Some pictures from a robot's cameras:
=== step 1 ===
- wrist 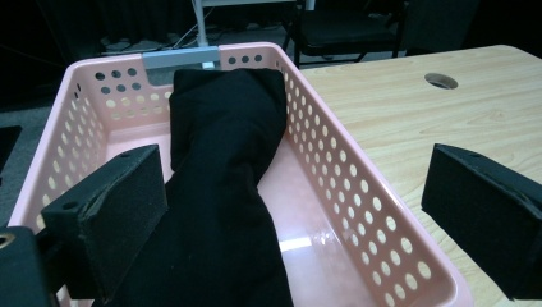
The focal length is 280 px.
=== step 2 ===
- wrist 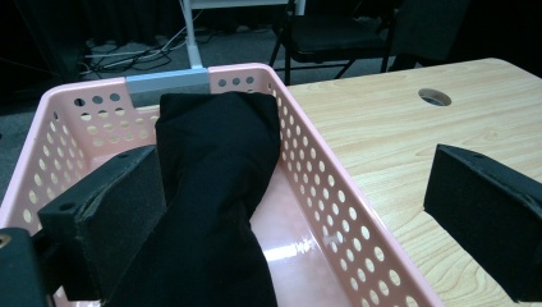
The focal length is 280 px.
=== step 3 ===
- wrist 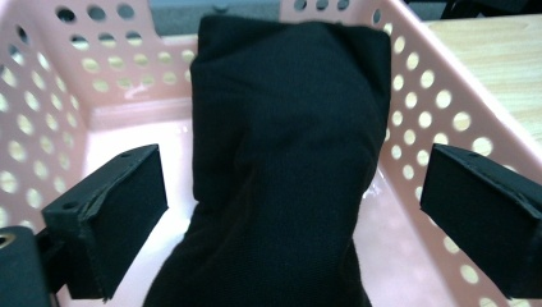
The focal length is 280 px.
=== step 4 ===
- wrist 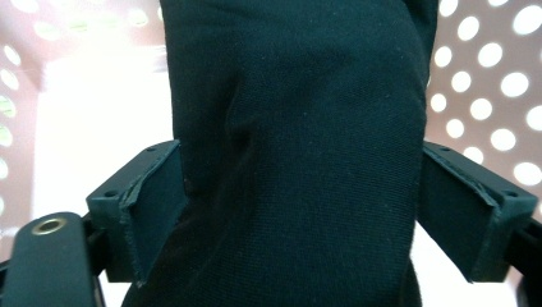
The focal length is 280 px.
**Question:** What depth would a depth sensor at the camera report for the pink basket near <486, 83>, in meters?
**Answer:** 0.111 m

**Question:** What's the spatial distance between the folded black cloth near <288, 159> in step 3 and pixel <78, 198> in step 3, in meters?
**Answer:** 0.067 m

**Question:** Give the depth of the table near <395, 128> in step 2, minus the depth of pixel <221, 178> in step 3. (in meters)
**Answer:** 0.232 m

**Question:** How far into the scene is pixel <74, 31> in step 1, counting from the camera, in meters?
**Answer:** 1.349 m

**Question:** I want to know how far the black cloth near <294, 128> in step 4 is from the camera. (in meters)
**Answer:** 0.066 m

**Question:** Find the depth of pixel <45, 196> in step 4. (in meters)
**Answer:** 0.124 m

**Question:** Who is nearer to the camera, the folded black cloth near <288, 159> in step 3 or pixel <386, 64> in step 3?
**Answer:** the folded black cloth near <288, 159> in step 3

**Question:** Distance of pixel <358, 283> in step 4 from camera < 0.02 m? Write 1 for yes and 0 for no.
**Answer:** 0

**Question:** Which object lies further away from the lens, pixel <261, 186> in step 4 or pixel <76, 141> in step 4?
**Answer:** pixel <76, 141> in step 4

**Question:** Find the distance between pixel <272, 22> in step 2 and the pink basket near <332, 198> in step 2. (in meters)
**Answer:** 2.261 m

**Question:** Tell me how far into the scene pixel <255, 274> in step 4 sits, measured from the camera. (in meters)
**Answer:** 0.054 m

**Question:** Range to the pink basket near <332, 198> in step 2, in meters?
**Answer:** 0.209 m

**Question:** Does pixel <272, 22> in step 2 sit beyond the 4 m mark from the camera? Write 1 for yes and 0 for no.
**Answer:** 0

